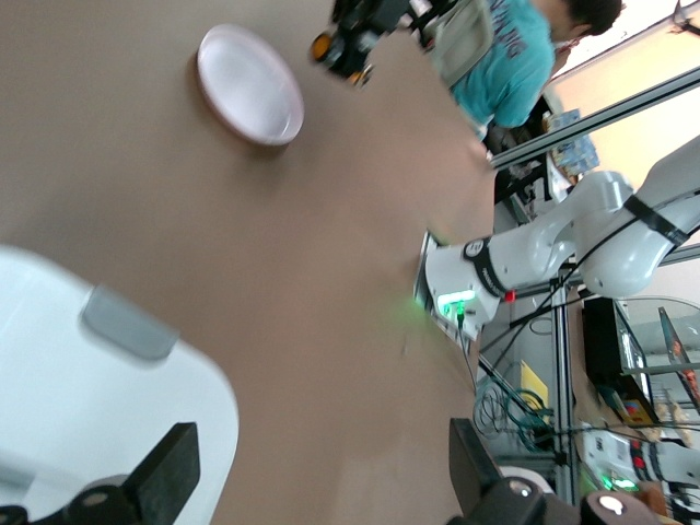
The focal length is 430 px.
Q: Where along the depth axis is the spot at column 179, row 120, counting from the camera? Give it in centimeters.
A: I'd estimate 56.0 cm.
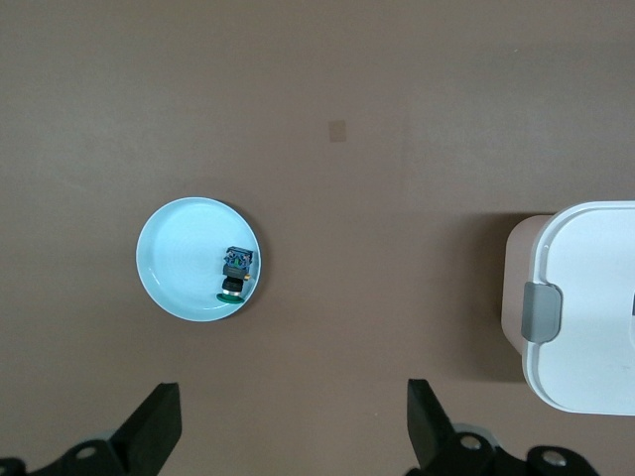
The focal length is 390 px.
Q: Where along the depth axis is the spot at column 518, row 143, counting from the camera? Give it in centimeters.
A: I'd estimate 53.1 cm.
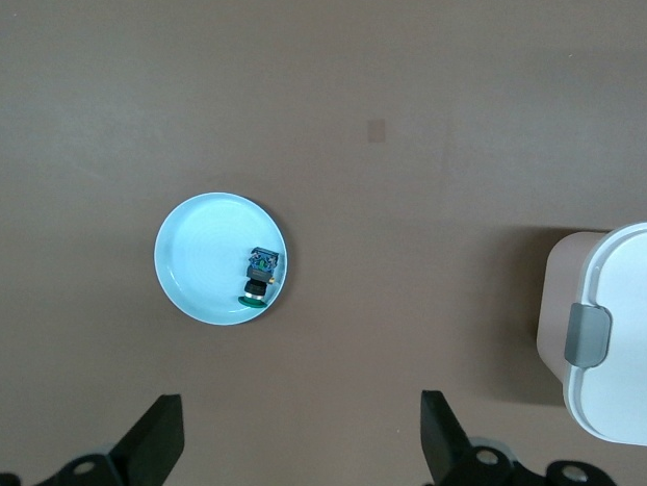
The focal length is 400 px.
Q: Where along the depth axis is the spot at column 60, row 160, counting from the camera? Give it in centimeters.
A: I'd estimate 56.8 cm.
